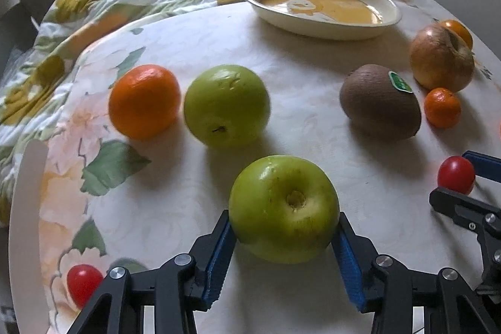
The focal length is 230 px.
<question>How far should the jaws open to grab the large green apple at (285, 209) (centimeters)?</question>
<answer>4.7 centimeters</answer>
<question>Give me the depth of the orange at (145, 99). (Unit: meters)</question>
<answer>0.127 meters</answer>
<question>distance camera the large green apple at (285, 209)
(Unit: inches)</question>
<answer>3.4 inches</answer>
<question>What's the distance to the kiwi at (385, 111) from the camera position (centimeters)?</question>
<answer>13.7 centimeters</answer>
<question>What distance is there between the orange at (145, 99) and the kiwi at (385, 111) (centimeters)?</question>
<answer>15.5 centimeters</answer>
